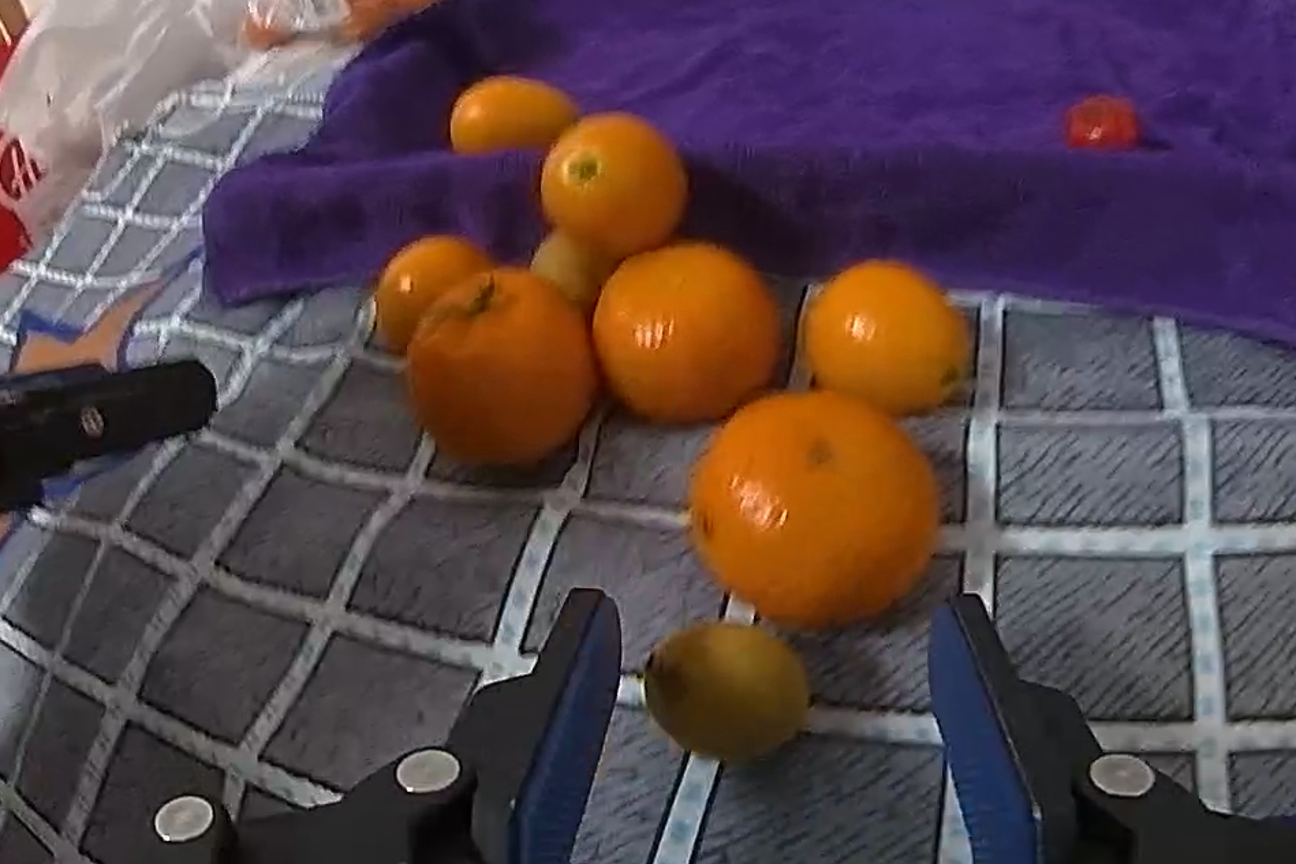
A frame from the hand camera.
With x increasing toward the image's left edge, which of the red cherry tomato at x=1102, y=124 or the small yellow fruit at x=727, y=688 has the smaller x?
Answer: the red cherry tomato
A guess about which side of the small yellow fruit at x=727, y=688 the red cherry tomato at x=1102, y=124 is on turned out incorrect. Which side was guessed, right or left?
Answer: left
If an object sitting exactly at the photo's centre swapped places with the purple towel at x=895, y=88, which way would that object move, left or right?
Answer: right
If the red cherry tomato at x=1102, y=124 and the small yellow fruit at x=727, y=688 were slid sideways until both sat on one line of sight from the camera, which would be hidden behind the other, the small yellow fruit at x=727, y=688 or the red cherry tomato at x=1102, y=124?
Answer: the red cherry tomato
